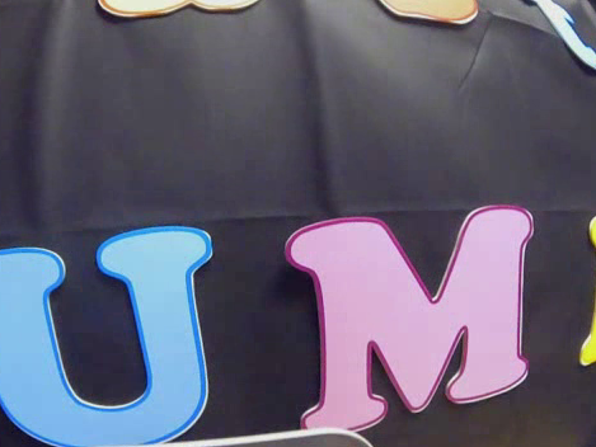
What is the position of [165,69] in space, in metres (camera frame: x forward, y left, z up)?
(0.453, 0.155, 0.223)

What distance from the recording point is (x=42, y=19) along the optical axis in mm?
422

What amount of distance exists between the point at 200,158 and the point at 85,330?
26.4cm

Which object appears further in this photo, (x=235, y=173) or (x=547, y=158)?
(x=547, y=158)

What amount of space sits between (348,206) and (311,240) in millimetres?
66

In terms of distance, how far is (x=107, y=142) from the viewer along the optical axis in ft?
1.407

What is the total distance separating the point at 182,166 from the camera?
1.468 ft

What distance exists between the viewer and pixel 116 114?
1.425 feet

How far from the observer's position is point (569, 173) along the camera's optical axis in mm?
566

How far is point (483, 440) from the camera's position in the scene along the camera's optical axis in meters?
0.519

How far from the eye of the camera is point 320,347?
467 mm

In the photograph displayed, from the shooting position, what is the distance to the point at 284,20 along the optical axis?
0.492 meters

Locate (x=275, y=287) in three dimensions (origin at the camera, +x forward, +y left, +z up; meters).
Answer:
(0.462, 0.026, -0.084)

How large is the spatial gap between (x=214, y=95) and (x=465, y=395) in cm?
57.0

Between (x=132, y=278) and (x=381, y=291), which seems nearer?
(x=132, y=278)

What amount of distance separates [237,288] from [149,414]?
0.208 metres

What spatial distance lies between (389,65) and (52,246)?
0.500m

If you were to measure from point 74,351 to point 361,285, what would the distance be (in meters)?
0.355

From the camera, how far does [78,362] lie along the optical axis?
39.8 cm

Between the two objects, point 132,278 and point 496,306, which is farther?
point 496,306

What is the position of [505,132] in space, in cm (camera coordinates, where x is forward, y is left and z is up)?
(54.0, -31.1, 16.1)
